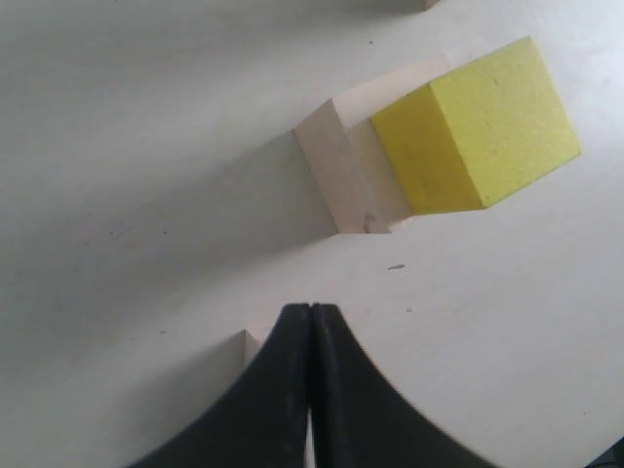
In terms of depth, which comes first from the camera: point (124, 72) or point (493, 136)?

point (493, 136)

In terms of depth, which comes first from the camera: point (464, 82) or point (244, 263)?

point (464, 82)

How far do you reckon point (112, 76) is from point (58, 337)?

about 0.159 m

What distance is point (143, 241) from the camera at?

about 0.297 m

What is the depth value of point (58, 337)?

about 0.281 m

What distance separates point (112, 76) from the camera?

about 0.297 m

